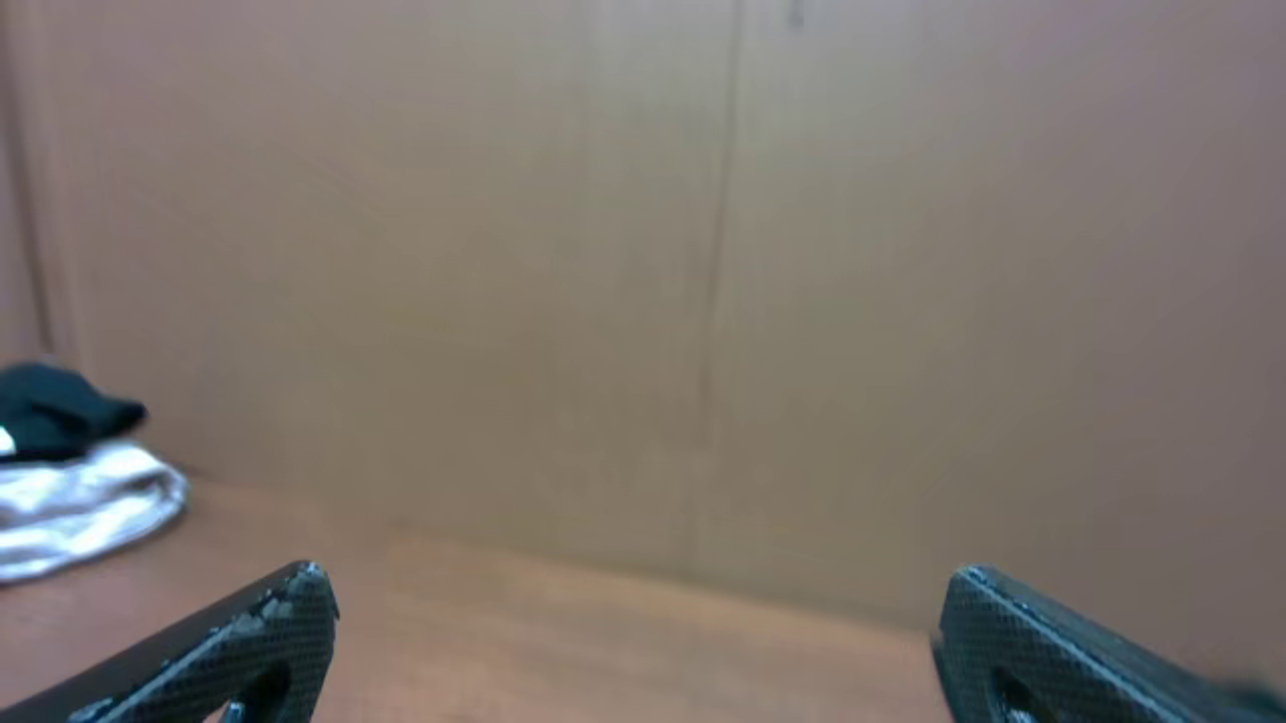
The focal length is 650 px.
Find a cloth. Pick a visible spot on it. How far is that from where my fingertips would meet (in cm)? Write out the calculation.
Where the fingertips would meet: pixel (635, 598), depth ≈ 9.5 cm
Cloth: pixel (83, 505), depth ≈ 60.5 cm
Forward = object depth - fingertip depth = 60.5 - 9.5 = 51.0 cm
Right of the fingertips ≈ -51.9 cm
Down from the fingertips ≈ 10.3 cm
Total distance = sqrt(forward^2 + right^2 + down^2) = sqrt(51.0^2 + (-51.9)^2 + 10.3^2) = 73.5 cm
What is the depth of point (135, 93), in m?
0.732
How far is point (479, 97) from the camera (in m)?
0.628
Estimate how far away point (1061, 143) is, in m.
0.515
